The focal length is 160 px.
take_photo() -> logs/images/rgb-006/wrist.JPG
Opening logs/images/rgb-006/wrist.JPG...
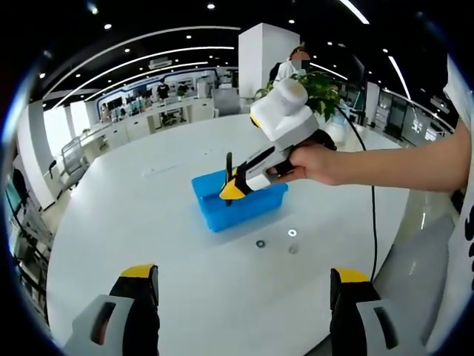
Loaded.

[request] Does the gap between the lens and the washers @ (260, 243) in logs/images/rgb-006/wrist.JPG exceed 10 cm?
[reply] yes
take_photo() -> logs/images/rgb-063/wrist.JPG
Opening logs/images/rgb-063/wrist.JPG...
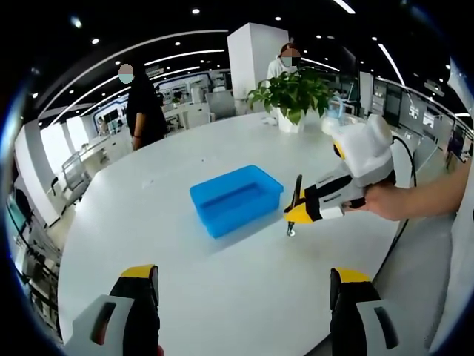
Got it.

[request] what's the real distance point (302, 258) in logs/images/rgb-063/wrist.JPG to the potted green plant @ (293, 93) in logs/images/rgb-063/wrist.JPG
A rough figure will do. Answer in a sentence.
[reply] The Euclidean distance from point (302, 258) in logs/images/rgb-063/wrist.JPG to the potted green plant @ (293, 93) in logs/images/rgb-063/wrist.JPG measures 57 cm.
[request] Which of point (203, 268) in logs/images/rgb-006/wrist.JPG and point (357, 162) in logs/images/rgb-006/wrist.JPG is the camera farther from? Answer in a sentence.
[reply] Of point (203, 268) in logs/images/rgb-006/wrist.JPG and point (357, 162) in logs/images/rgb-006/wrist.JPG, the one farther from the camera is point (203, 268) in logs/images/rgb-006/wrist.JPG.
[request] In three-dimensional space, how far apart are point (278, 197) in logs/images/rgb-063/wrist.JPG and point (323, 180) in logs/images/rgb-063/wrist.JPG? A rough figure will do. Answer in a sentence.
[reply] The Euclidean distance from point (278, 197) in logs/images/rgb-063/wrist.JPG to point (323, 180) in logs/images/rgb-063/wrist.JPG measures 11 cm.
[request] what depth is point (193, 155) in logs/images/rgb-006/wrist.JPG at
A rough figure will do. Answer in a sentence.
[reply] The estimated depth of point (193, 155) in logs/images/rgb-006/wrist.JPG from the camera is 53 cm.
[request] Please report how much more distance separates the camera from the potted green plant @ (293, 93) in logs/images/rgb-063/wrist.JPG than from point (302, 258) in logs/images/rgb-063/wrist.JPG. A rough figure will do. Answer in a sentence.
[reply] The difference in camera distance, the potted green plant @ (293, 93) in logs/images/rgb-063/wrist.JPG minus point (302, 258) in logs/images/rgb-063/wrist.JPG, is 27 cm.
